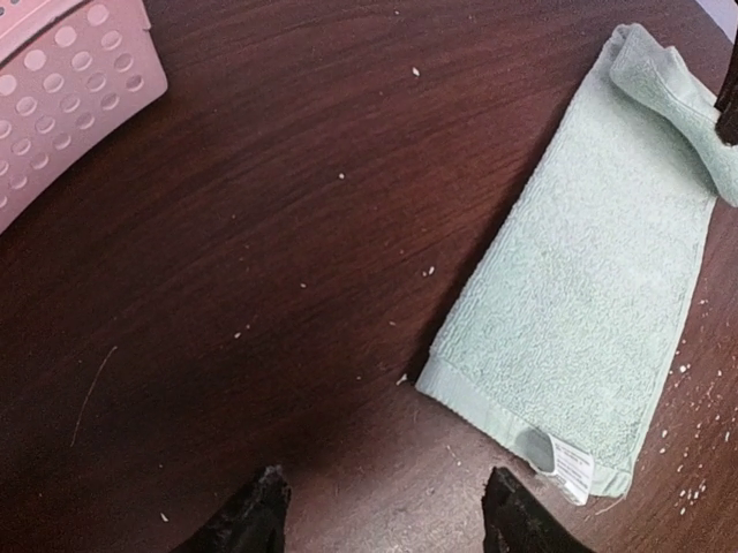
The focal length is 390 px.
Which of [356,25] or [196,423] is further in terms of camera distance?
[356,25]

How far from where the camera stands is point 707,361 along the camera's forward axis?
18.2 centimetres

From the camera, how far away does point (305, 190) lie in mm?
166

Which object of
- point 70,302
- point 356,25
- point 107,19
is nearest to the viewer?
point 107,19

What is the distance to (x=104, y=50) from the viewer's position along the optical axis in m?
0.111

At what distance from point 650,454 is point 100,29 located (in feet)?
1.084

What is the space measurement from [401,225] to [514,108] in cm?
10.2

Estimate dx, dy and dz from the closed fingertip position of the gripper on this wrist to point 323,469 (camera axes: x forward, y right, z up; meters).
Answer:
(0.051, -0.023, -0.020)

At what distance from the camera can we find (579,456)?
14.6cm

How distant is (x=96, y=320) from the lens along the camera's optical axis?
141 millimetres

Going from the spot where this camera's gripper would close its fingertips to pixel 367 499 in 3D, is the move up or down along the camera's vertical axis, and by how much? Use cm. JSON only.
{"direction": "down", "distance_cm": 3.4}

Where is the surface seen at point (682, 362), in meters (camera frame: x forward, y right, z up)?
(0.179, 0.180, -0.044)

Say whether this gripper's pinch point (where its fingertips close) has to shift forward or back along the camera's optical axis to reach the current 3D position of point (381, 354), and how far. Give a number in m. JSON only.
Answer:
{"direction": "forward", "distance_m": 0.064}

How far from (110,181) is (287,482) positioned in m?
0.162

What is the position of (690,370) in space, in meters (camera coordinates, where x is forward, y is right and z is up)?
(0.179, 0.188, -0.050)

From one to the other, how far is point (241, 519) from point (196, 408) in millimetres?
88

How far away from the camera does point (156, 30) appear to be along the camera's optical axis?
176 mm

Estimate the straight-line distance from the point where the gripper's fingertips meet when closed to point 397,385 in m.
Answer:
0.064

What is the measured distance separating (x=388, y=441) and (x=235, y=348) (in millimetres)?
73

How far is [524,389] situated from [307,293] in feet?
0.333

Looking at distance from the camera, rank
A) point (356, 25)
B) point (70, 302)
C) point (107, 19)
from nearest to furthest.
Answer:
point (107, 19) < point (70, 302) < point (356, 25)

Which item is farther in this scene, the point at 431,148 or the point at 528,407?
the point at 431,148

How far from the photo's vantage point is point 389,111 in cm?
18.1

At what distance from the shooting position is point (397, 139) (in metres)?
0.178

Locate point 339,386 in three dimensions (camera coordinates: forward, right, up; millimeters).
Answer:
(152, -16, -39)

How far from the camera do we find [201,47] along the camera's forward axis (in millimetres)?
176
